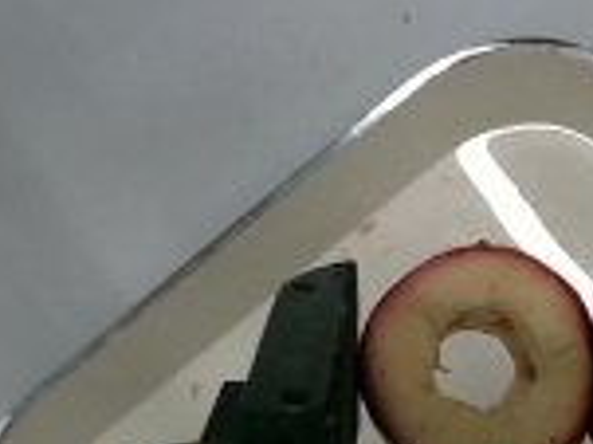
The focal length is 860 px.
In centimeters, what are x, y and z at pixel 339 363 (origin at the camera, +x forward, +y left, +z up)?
(8.0, -0.4, -1.3)

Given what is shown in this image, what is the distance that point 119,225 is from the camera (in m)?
0.191

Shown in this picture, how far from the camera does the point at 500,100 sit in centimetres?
16.1

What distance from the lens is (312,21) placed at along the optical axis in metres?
0.191

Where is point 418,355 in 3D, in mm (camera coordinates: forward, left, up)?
(82, -12, -13)

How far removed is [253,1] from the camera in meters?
0.198

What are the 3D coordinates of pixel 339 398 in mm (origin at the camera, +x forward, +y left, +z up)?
(78, -4, -16)

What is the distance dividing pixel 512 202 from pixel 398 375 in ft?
0.283

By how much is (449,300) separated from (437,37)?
10.9cm

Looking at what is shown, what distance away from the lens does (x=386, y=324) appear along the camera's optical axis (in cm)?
8.4

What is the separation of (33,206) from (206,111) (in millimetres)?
45

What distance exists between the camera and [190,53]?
0.199m

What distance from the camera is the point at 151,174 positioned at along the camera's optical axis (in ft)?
0.632

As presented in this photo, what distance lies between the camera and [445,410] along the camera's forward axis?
0.263 ft

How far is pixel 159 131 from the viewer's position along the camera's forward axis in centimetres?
19.5
